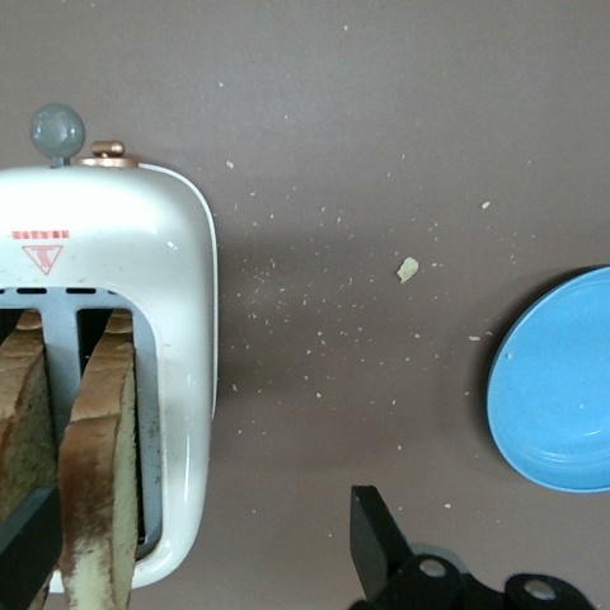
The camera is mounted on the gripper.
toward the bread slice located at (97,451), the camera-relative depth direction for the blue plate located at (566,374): closer
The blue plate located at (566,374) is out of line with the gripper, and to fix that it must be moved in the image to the left.
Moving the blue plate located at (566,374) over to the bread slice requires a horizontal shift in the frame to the left.
